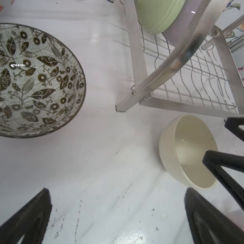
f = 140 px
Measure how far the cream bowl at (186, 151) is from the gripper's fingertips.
About 23.7 centimeters.
